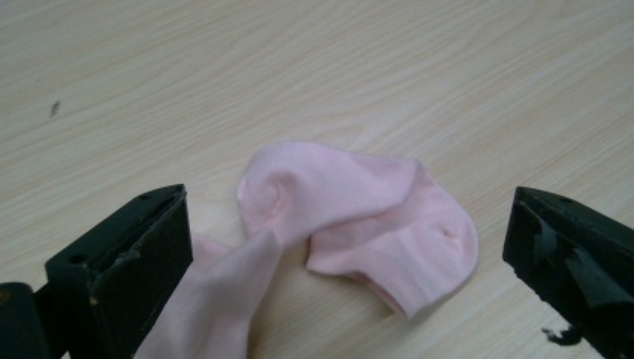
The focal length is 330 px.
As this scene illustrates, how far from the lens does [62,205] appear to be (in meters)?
0.21

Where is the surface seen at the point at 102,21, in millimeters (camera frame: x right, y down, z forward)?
(-199, -146, 297)

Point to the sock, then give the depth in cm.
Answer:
[352, 217], 19.0 cm

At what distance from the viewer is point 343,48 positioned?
267mm

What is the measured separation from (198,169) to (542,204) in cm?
19.6

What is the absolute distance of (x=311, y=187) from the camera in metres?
0.19

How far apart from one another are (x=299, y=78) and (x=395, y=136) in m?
0.09

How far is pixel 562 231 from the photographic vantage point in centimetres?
7.2

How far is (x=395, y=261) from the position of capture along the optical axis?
0.19 metres

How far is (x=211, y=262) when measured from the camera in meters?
0.19

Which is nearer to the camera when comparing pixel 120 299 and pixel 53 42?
pixel 120 299

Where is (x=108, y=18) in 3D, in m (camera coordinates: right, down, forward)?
(-0.194, -0.150, 0.299)

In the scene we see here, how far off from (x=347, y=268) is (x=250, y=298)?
0.06 metres

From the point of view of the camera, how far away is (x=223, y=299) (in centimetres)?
17.0

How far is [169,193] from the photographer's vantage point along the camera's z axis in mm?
82

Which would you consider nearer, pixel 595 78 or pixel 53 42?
pixel 595 78

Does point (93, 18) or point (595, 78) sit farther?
point (93, 18)

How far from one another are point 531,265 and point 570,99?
0.22m
